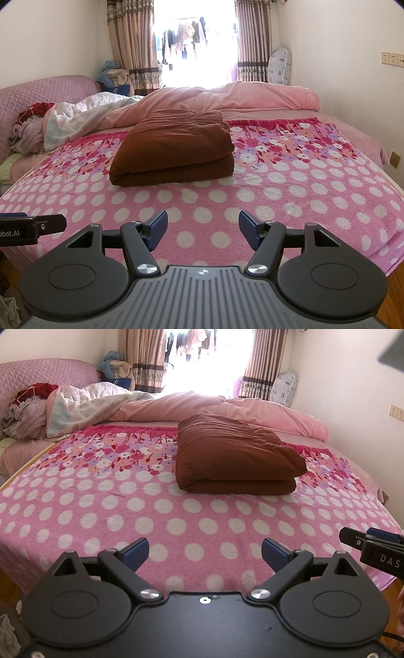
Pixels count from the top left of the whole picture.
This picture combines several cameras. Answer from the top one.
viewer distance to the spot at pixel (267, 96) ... 1022 millimeters
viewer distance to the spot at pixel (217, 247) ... 255 millimeters
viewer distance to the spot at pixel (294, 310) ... 36 millimeters
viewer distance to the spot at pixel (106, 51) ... 2280 millimeters
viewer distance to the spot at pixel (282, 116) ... 881 millimeters
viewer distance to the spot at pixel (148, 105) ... 1001 millimeters
